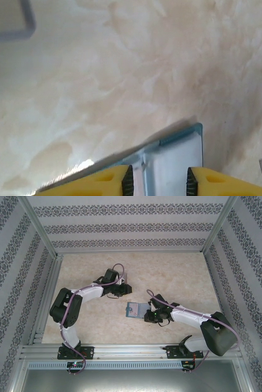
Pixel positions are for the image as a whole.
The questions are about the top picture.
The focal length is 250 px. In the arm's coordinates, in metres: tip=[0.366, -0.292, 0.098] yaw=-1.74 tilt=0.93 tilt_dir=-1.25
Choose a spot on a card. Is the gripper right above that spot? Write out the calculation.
Card: pixel (178, 152)
Going straight down, the gripper lands at: (58, 139)
Gap right in the image ≈ 0.101 m
Gap up in the image ≈ -0.029 m
Image right, in the arm's axes = (cos(yaw), sin(yaw)) = (cos(-1.74), sin(-1.74)) = (-0.168, -0.986)
Image up, in the arm's axes = (-sin(yaw), cos(yaw)) = (0.986, -0.168)
Move = gap right * image right + gap up * image up = 0.101 * (-0.168, -0.986) + (-0.029) * (0.986, -0.168) = (-0.046, -0.095) m
Goal = tip + move = (0.366, -0.292) + (-0.046, -0.095) = (0.320, -0.387) m
Length of the move = sqrt((-0.046)^2 + (-0.095)^2) = 0.106 m
Lined up (within 0.02 m)? 0.106 >= 0.02, so no
